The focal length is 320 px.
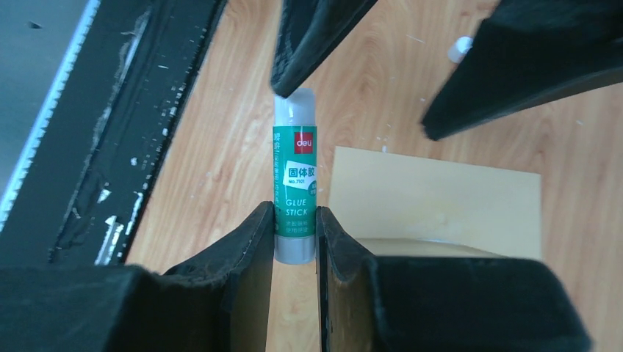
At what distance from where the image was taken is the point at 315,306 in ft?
1.004

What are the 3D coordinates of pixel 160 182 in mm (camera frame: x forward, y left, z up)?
(317, 149, -8)

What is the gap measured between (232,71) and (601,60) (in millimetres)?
303

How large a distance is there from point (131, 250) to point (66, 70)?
0.660 feet

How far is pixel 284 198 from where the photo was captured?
0.133m

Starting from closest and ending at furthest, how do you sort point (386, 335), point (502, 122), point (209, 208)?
point (386, 335) → point (209, 208) → point (502, 122)

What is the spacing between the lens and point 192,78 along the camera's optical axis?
0.334 meters

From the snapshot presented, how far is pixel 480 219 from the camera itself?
320 millimetres

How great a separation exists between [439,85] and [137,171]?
331 millimetres

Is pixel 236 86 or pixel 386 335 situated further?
pixel 236 86

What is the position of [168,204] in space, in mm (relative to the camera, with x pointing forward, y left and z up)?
(315, 140, -30)

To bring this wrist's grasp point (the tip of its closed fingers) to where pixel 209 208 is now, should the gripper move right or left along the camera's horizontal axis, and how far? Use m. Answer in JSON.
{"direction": "left", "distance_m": 0.093}

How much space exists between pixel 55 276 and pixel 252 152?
0.295 m

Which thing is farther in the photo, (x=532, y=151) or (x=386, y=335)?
(x=532, y=151)

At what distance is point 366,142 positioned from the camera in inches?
13.00

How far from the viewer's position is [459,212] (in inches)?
12.63

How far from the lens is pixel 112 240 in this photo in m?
0.308

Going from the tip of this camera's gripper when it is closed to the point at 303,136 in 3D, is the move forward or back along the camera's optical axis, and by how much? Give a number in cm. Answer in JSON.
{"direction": "back", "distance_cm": 1.9}

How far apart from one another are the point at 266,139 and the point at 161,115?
113mm

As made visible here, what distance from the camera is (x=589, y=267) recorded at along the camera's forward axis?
32.0cm

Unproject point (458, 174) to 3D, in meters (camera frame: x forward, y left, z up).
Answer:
(0.327, -0.157, 0.000)

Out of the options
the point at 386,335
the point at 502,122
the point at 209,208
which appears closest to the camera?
the point at 386,335

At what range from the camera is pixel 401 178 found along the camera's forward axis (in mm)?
324

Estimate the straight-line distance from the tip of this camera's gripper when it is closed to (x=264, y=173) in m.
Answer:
0.178

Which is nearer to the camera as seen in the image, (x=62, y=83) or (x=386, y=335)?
(x=386, y=335)

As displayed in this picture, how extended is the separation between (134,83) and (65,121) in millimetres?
79

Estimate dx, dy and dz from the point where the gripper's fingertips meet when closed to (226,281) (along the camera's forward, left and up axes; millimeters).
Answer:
(-83, 11, -5)
